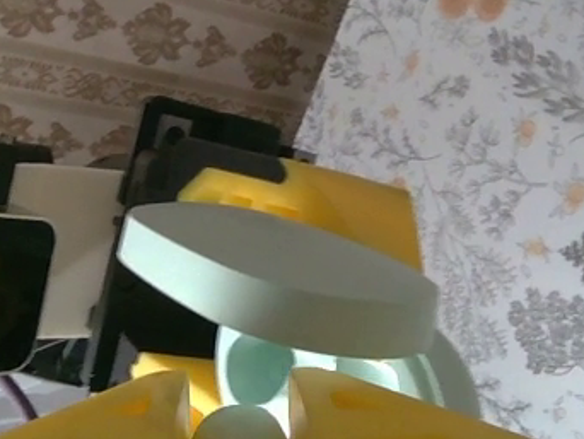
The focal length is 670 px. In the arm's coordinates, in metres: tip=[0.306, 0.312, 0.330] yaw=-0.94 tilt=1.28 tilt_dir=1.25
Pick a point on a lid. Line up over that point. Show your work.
Lid: at (277, 274)
Spot straight below the gripper: (240, 398)
Error right in the image ~ 0.010 m
Error up in the image ~ 0.015 m
Image right, in the arm's axes = (cos(yaw), sin(yaw)) = (cos(-0.94), sin(-0.94)) = (0.590, -0.808)
Image up, in the arm's axes = (-sin(yaw), cos(yaw)) = (0.808, 0.590)
Move = error right * image right + error up * image up = 0.010 * (0.590, -0.808) + 0.015 * (0.808, 0.590) = (0.018, 0.001) m
Goal = tip + move = (0.306, 0.312) + (0.018, 0.001) = (0.324, 0.313) m
Distance to move = sqrt(0.018**2 + 0.001**2) = 0.018 m
Already lined up (within 0.02 m)? 0.018 < 0.02, so yes
